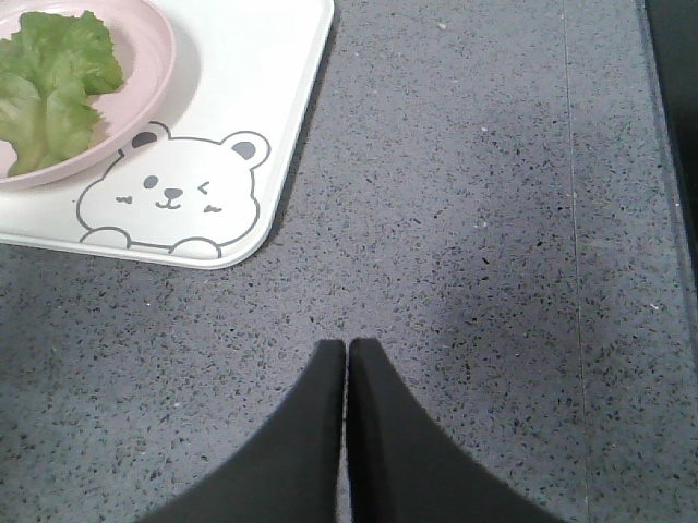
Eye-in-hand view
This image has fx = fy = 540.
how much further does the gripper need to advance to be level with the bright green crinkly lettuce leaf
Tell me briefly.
30.1 cm or so.
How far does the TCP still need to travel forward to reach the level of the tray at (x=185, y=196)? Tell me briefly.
22.6 cm from the fingertips.
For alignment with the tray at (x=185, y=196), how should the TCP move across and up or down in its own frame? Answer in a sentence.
Shift 9.9 cm to the left and 2.2 cm down.
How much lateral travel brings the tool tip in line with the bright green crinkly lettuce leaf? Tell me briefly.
Should be 19.8 cm to the left.
